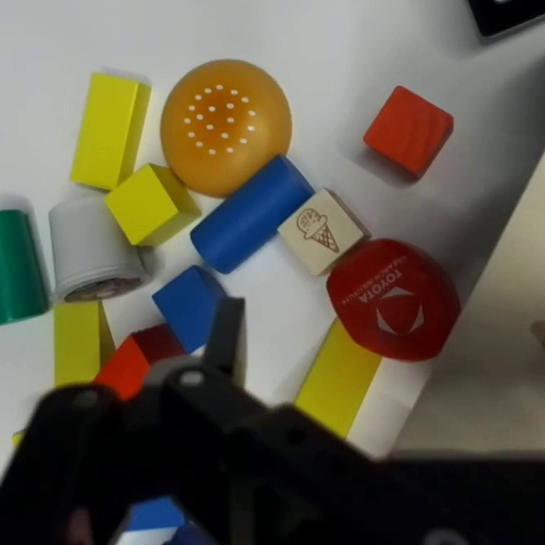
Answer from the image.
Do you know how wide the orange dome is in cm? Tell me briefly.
Something like 6.7 cm.
